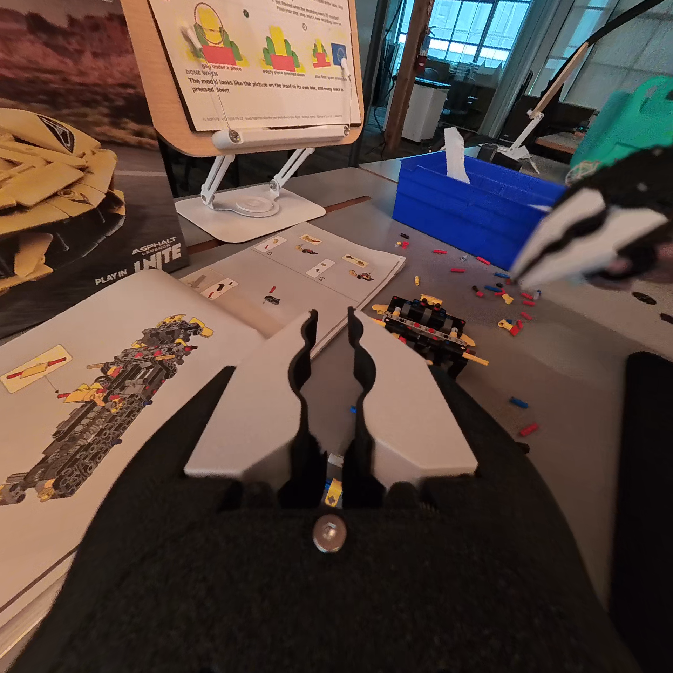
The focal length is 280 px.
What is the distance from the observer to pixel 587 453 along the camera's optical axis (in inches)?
9.88

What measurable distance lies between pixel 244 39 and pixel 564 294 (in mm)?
547

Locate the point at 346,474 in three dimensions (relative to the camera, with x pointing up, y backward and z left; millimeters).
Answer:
(-100, -206, -8)

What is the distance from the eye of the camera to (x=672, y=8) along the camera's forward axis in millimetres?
4417

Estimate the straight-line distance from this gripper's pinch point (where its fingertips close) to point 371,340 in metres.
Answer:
0.05

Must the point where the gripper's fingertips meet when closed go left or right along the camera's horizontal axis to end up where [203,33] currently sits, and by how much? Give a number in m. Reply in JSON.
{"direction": "left", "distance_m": 0.134}

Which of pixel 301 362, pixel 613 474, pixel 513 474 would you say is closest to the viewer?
pixel 513 474

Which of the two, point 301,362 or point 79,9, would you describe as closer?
point 301,362

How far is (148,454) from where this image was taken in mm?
66

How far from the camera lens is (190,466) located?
2.52 inches

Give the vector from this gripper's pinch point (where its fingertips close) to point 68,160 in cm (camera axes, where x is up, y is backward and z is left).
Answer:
(12.6, -7.1, 21.3)

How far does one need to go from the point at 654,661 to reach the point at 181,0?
58.8cm

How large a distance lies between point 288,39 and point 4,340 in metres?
0.45

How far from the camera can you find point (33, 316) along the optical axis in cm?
25.3

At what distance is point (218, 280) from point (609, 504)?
423 millimetres

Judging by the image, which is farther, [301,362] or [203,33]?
[203,33]

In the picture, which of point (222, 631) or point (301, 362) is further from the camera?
point (301, 362)

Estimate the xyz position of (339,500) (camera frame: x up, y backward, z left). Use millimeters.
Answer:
(-110, -190, -2)

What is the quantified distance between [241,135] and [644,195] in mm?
376

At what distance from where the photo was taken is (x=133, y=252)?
0.968 feet

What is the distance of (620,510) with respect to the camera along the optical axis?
21.2cm

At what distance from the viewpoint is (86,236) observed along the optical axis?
25.7 cm

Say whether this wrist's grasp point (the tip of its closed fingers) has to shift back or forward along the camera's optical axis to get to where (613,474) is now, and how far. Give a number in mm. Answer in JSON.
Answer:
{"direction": "forward", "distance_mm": 86}

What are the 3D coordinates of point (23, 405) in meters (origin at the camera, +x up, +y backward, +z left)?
(-0.050, -0.204, 0.227)

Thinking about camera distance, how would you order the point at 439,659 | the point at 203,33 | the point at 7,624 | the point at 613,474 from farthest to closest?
1. the point at 203,33
2. the point at 613,474
3. the point at 7,624
4. the point at 439,659

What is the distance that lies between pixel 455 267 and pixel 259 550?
0.48 metres

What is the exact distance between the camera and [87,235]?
25.7 centimetres
